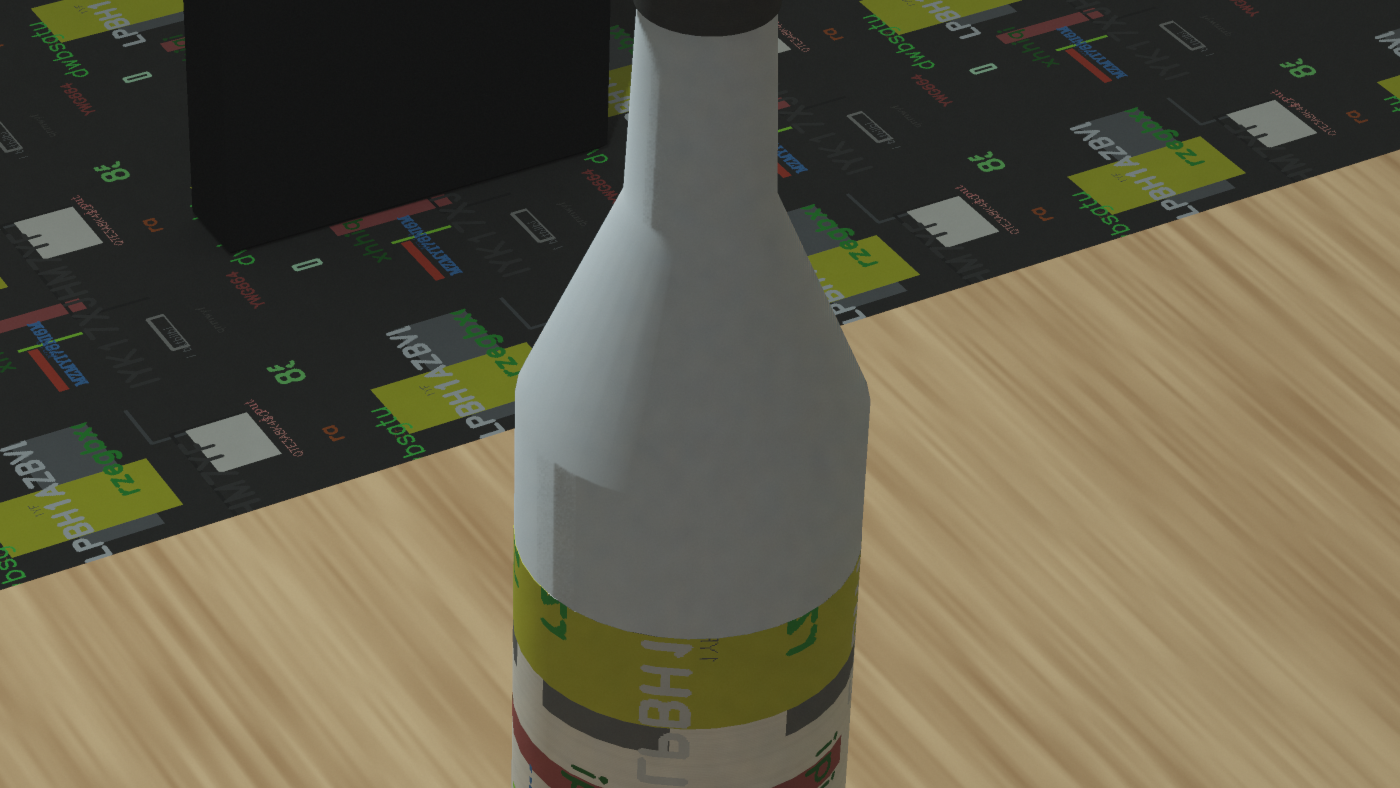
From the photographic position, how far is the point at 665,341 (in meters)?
0.892

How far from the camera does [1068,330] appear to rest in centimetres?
128.3

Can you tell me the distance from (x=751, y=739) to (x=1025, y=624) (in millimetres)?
242

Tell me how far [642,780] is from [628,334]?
108mm

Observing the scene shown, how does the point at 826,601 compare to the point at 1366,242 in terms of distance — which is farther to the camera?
the point at 1366,242

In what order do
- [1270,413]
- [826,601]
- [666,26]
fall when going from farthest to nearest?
[1270,413], [826,601], [666,26]

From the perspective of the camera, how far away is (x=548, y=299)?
96.51 inches

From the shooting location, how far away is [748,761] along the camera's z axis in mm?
943

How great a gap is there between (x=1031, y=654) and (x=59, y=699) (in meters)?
0.256

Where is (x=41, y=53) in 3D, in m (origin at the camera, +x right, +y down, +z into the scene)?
(-0.401, -0.207, 2.651)

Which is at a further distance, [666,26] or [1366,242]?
[1366,242]

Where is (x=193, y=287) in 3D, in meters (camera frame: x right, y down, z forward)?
(-0.285, -0.060, 2.450)

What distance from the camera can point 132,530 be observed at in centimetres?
226.6

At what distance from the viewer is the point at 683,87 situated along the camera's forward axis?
0.869 metres

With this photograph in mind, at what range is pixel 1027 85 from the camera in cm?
265.6

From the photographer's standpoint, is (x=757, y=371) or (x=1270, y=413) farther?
(x=1270, y=413)

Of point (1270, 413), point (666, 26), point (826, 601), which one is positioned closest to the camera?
point (666, 26)

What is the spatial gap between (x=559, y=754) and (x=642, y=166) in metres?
0.144

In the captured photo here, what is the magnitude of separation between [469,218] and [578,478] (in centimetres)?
161.9

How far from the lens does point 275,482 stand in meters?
2.303

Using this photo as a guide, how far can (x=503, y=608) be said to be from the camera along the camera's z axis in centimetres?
116.7

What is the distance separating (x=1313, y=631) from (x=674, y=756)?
0.288 m

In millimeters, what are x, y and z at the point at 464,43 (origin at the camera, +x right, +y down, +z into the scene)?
(-134, -200, 2482)
